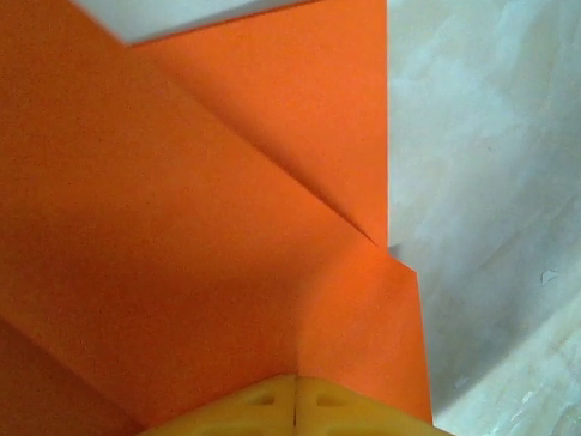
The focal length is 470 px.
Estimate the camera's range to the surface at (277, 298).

Estimated at 8.0 cm.

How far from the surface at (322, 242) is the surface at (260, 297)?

Approximately 1.5 cm.

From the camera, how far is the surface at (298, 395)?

Its depth is about 8.0 cm.

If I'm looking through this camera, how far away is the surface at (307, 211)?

Around 7.7 cm.

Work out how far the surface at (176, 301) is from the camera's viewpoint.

6.7 cm.

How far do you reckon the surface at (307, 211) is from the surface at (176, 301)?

About 2.5 cm.

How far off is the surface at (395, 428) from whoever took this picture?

Estimated at 7.0 cm.

